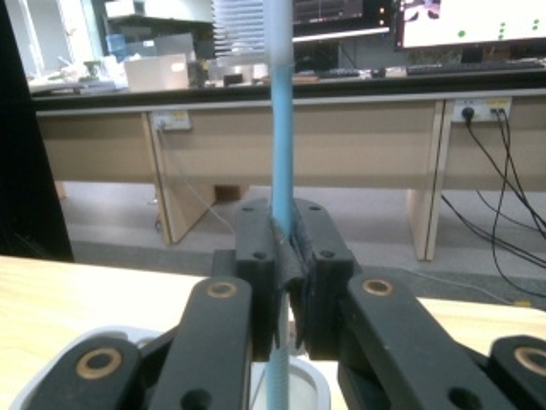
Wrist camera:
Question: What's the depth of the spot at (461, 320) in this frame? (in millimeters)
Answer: It's about 373mm away.

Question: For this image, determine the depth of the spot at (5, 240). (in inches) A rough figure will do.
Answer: 51in, roughly.

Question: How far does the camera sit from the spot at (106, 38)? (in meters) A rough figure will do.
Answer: The spot at (106, 38) sits about 3.27m away.

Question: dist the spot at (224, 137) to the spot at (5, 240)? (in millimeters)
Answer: About 915mm.

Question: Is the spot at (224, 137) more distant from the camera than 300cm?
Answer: No

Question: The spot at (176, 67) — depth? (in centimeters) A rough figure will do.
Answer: Roughly 151cm from the viewpoint.

